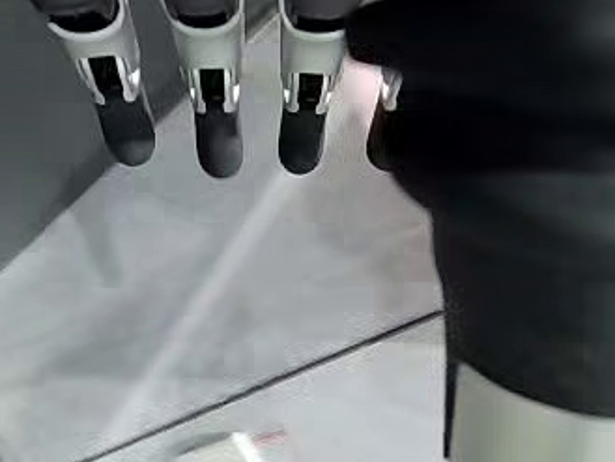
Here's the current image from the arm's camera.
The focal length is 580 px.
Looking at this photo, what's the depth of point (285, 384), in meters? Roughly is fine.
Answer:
0.48 m
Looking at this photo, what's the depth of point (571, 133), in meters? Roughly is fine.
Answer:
0.06 m
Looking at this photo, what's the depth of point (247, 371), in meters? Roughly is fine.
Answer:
0.49 m
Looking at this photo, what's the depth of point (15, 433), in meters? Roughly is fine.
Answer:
0.66 m
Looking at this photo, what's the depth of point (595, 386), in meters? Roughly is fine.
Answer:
0.08 m
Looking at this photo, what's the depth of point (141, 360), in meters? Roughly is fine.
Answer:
0.54 m
